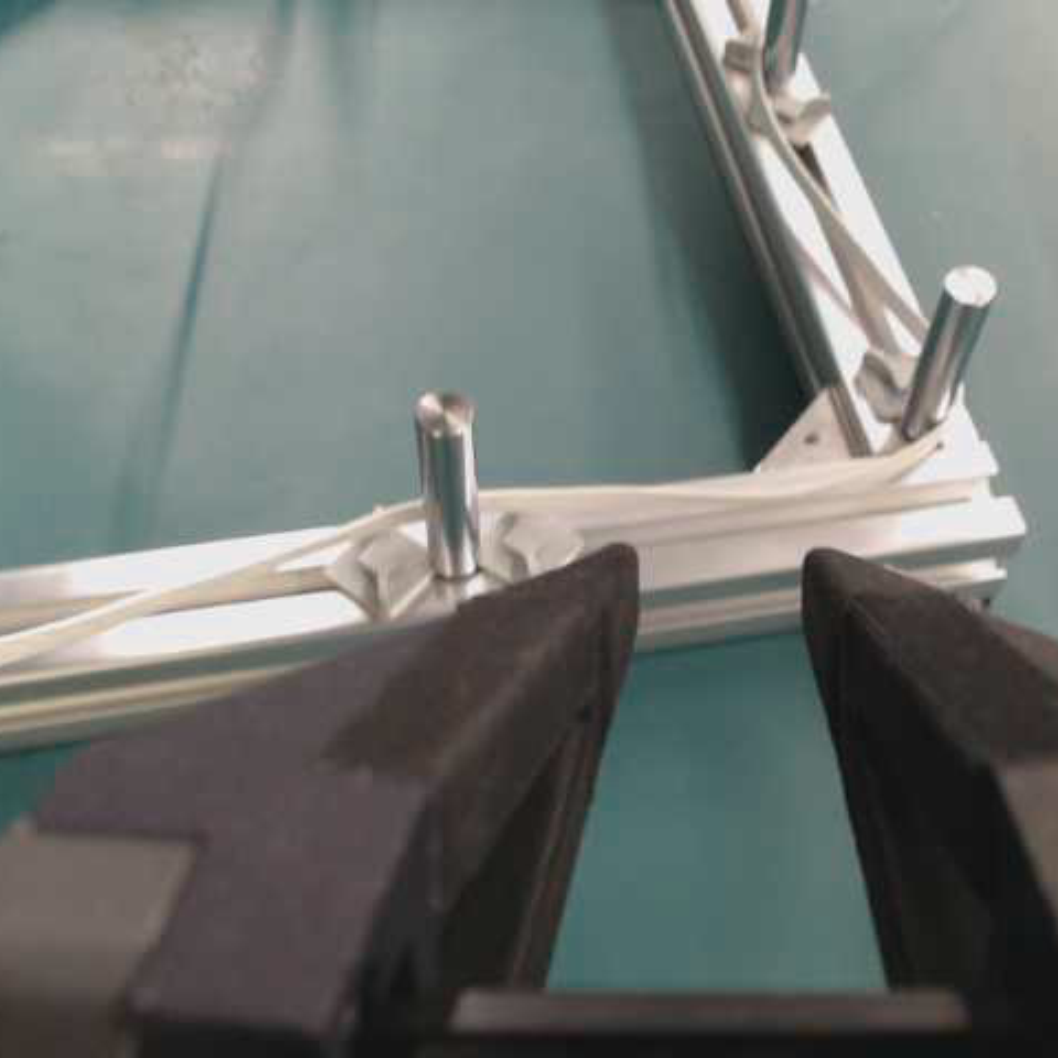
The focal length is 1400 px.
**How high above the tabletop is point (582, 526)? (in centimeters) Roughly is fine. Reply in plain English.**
It's 3cm up.

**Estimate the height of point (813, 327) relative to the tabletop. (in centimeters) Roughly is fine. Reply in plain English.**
It's 2cm up.

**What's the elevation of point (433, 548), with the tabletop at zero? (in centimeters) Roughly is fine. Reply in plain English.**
It's 4cm up.

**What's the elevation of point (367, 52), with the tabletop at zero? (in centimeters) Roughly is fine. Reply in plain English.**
Its height is 0cm.

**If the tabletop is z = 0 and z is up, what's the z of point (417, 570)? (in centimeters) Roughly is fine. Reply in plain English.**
Its height is 3cm.

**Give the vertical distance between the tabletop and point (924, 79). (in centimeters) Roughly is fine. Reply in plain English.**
Its height is 0cm.

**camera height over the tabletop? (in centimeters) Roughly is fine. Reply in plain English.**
The camera is at 30cm.

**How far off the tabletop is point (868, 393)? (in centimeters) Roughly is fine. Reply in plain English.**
Its height is 3cm.

